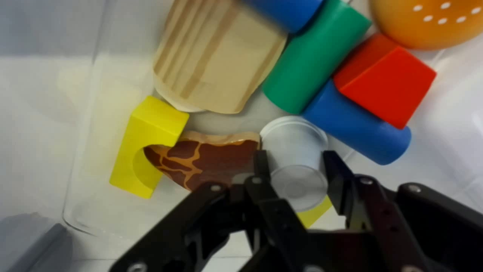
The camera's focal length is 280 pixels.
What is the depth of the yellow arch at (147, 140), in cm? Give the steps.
Actual size ≈ 6.5 cm
Edge pixels: (124, 190), (165, 103)
Size in the image = √((165 − 124)² + (190 − 103)²) = 96 px
Distance = focal length × actual size ÷ size in the image = 280 × 6.5 ÷ 96 = 19.0 cm
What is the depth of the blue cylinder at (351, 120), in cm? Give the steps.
Actual size ≈ 6.2 cm
Edge pixels: (314, 97), (404, 152)
Size in the image = √((404 − 314)² + (152 − 97)²) = 105 px
Distance = focal length × actual size ÷ size in the image = 280 × 6.2 ÷ 105 = 16.5 cm
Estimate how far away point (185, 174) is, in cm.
18.4
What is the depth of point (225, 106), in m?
0.176
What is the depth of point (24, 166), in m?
0.229
